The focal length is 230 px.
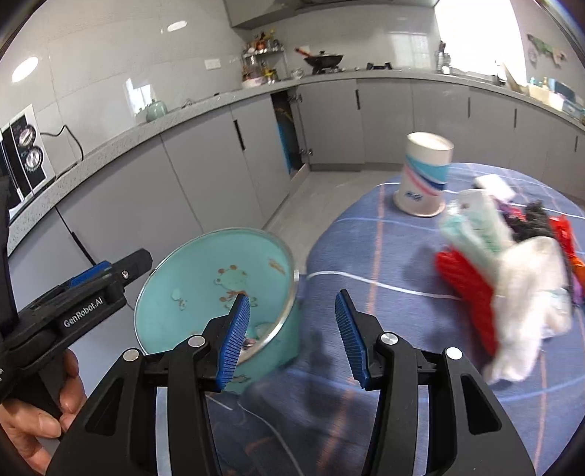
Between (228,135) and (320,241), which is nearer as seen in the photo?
(320,241)

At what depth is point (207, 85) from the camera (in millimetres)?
1316

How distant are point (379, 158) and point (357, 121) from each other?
0.323 m

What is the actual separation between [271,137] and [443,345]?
1256 millimetres

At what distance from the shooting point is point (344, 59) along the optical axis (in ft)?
5.023

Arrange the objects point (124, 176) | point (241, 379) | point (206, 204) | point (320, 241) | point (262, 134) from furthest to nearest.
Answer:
point (262, 134) > point (206, 204) > point (124, 176) > point (320, 241) > point (241, 379)

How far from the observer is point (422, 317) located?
0.151 meters

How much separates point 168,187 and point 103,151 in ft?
0.872

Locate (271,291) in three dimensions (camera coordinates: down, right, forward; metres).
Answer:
(0.088, -0.034, 0.369)

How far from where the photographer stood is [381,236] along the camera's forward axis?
225 mm

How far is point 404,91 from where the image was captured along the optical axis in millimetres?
1154

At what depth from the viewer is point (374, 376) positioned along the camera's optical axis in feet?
0.201

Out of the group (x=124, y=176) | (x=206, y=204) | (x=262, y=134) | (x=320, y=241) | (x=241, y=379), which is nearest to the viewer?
(x=241, y=379)

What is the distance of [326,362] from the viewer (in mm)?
131

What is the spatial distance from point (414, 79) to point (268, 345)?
64.86 inches

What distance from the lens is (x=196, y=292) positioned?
351mm

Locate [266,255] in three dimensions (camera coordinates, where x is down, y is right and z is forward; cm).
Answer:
(2.4, -3.6, 32.0)

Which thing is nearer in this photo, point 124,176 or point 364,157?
point 124,176

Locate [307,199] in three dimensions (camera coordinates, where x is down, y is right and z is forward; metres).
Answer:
(-0.258, 0.099, 1.518)

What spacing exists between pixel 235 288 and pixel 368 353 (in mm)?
351

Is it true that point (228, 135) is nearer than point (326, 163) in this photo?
Yes

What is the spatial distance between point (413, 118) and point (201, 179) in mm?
1393

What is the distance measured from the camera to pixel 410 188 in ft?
0.769
